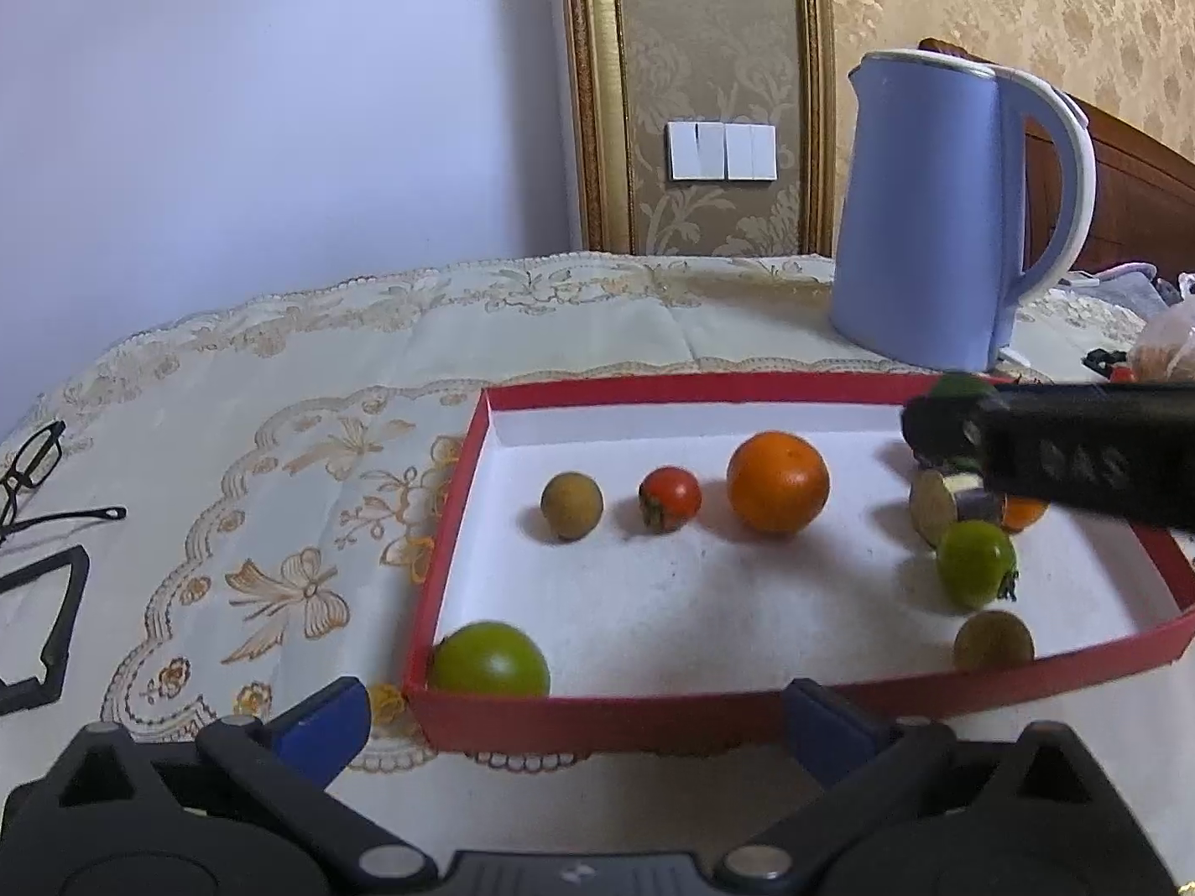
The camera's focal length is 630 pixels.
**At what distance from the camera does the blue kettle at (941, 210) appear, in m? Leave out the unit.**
0.323

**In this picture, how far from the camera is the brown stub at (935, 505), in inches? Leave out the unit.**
9.2

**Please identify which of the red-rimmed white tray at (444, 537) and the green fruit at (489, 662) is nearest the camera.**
green fruit

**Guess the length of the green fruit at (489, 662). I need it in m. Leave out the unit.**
0.034

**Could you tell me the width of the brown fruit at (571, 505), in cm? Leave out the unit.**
2.6

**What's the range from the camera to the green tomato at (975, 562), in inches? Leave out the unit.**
7.9

